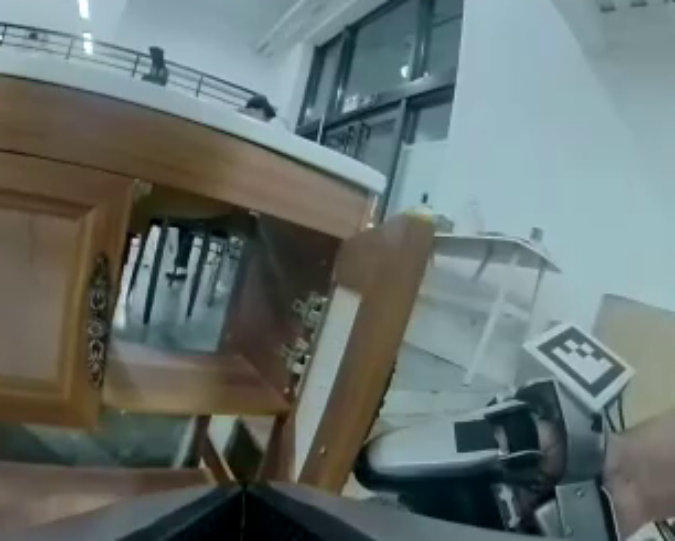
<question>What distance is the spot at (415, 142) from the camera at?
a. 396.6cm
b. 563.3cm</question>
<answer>a</answer>
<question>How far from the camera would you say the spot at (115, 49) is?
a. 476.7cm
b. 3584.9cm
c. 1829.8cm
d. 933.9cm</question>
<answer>a</answer>
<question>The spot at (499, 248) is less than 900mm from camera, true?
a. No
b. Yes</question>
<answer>a</answer>
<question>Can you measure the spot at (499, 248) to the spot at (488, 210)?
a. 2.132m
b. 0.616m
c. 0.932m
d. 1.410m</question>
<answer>c</answer>
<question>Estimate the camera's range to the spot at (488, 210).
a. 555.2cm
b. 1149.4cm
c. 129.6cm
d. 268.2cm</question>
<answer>d</answer>
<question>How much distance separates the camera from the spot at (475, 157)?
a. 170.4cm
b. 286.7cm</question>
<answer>b</answer>
